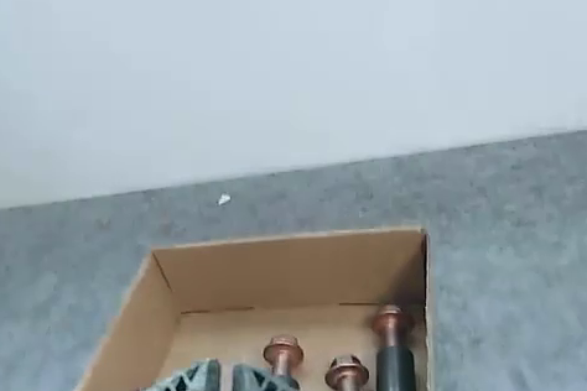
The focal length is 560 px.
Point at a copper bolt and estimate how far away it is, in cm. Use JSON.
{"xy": [284, 354], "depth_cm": 28.9}
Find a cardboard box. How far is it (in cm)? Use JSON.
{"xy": [202, 300], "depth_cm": 34.0}
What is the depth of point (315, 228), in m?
0.386
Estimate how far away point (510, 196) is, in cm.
35.7
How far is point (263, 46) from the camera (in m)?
0.387
